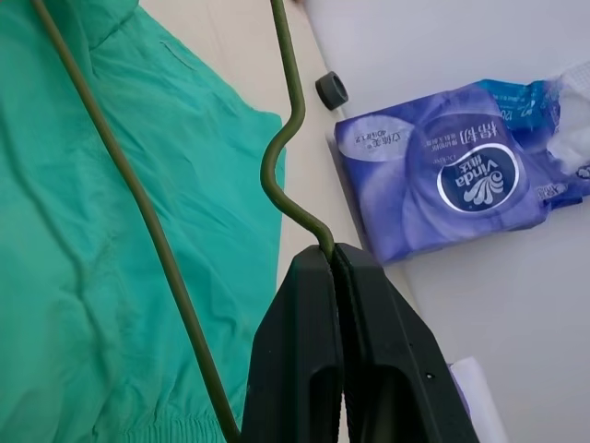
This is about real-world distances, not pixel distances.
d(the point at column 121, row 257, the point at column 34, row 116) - 9 centimeters
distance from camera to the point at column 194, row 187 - 28 centimeters
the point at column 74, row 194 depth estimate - 19 centimeters
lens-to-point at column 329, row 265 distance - 9 centimeters
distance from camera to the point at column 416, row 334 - 7 centimeters
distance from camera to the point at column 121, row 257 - 20 centimeters
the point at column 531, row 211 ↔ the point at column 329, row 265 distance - 54 centimeters
